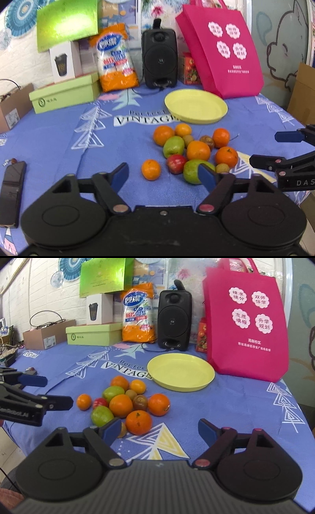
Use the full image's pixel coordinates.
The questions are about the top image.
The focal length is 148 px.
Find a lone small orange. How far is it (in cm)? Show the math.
Position in the image: (150, 169)
Edges: (142, 174), (160, 165)
Span in the image = sqrt((160 - 142)^2 + (174 - 165)^2) = 20 px
Real span: about 3.1 cm
Depth = focal length * real span / span in the image = 148 * 3.1 / 20 = 22.9 cm
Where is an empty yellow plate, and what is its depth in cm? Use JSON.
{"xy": [195, 105], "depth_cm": 43.4}
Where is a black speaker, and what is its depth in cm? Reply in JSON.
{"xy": [160, 58], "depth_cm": 48.2}
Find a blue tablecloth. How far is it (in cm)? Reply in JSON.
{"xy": [59, 138], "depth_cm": 30.6}
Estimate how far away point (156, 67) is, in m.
0.497
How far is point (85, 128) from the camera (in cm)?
34.0
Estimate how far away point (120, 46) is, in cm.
48.0
